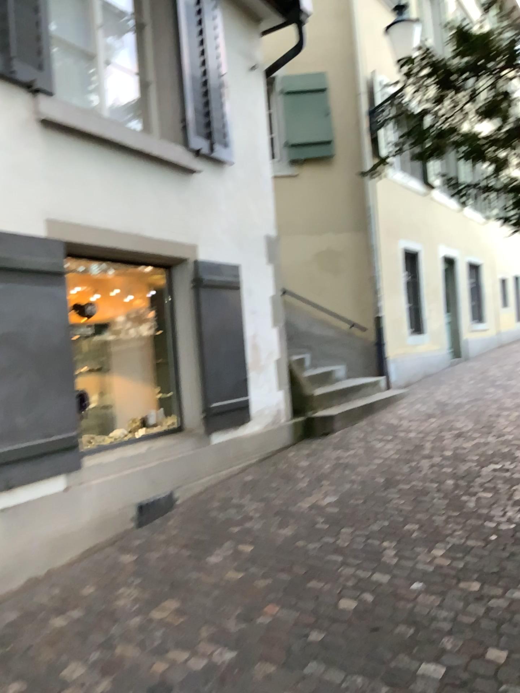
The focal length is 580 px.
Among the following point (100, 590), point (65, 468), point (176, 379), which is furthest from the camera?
point (176, 379)

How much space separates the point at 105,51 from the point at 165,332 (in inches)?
86.8

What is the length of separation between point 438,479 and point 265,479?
4.58 feet

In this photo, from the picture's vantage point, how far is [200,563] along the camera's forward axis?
3371mm

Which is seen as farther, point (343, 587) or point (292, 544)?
point (292, 544)

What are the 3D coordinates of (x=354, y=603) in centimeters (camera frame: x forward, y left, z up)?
(279, -46, -127)

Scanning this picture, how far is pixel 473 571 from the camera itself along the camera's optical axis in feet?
9.91

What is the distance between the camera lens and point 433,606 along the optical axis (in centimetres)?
272

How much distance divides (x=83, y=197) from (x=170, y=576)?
2.45m

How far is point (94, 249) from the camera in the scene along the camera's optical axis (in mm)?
4062

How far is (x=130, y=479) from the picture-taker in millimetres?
4020

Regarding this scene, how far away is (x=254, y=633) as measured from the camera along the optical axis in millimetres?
2613

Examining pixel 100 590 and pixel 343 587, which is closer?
pixel 343 587

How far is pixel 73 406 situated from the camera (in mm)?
3631

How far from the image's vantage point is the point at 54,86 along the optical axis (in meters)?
4.12

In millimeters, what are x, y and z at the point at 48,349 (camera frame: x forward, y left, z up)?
(3506, 1269, -62)

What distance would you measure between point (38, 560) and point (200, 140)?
3431 millimetres

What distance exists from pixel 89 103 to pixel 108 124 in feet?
1.54

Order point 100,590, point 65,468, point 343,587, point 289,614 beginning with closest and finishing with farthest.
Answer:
point 289,614 < point 343,587 < point 100,590 < point 65,468

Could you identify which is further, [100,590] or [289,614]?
[100,590]

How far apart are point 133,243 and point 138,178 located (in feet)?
1.66

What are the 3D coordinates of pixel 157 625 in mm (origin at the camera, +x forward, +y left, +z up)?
(2758, 483, -1361)

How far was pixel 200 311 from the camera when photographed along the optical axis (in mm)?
4879
